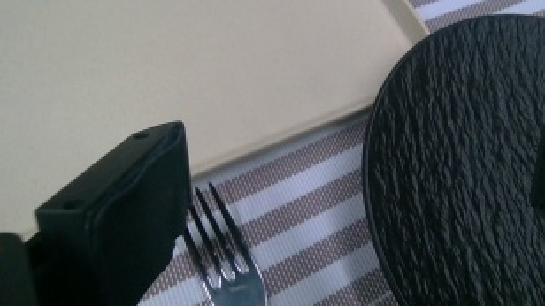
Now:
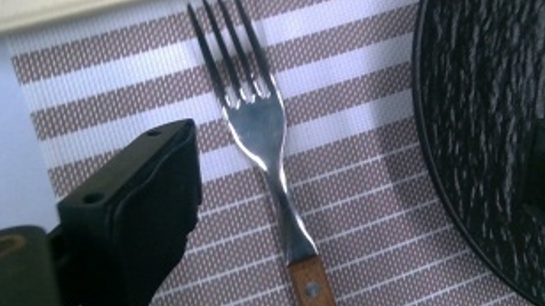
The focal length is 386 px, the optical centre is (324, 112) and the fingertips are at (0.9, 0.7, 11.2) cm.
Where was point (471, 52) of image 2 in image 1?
[415, 197]
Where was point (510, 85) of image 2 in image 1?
[457, 220]
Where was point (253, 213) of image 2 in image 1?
out of view
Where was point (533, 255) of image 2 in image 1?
out of view
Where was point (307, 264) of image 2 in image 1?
out of view
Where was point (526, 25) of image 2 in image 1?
[454, 168]
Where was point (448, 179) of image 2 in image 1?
out of view
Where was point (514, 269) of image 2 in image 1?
out of view
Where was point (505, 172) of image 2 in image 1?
[477, 302]
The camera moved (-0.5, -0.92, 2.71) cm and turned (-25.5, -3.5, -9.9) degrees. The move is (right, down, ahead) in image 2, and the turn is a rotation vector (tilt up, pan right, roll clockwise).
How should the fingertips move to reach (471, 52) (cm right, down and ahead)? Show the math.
Match in image 1: (415, 197)
Lens distortion: small
Without the rotation = (415, 197) rotated by (25.5, 3.5, 9.9) degrees = (439, 40)
Parallax in x = 439 - 471 = -32 px
Pixels from centre = 439 - 324 = 115 px
Depth = (focal length × move right - pixels from centre × move ahead) / parallax = (386 × (-0.5) - 115 × 2.71) / (-32) = (-193 - 311.65) / (-32) = -504.65 / (-32) = 15.8 cm
Right of the camera = (x - centre x) × depth / focal length = (471 - 324) × 15.8 / 386 = 6.0 cm
Down from the camera = (y - centre y) × depth / focal length = (52 - 112) × 15.8 / 386 = -2.5 cm
From the fingertips = (right, down, depth) - fingertips = (6.0, -2.5, 15.8) - (0.9, 0.7, 11.2) = (5.1, -3.2, 4.6) cm
Is that point where the fingertips would close? no
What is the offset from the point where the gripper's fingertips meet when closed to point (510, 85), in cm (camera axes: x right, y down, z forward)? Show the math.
Match in image 1: (457, 220)
Lens distortion: small
Without the rotation = (457, 220) rotated by (25.5, 3.5, 9.9) degrees = (473, 69)
Parallax in x = 473 - 510 = -37 px
Pixels from centre = 473 - 324 = 149 px
Depth = (focal length × move right - pixels from centre × move ahead) / parallax = (386 × (-0.5) - 149 × 2.71) / (-37) = (-193 - 403.79) / (-37) = -596.79 / (-37) = 16.1 cm
Right of the camera = (x - centre x) × depth / focal length = (510 - 324) × 16.1 / 386 = 7.8 cm
Down from the camera = (y - centre y) × depth / focal length = (85 - 112) × 16.1 / 386 = -1.1 cm
From the fingertips = (right, down, depth) - fingertips = (7.8, -1.1, 16.1) - (0.9, 0.7, 11.2) = (6.9, -1.8, 4.9) cm
Is that point where the fingertips would close? no
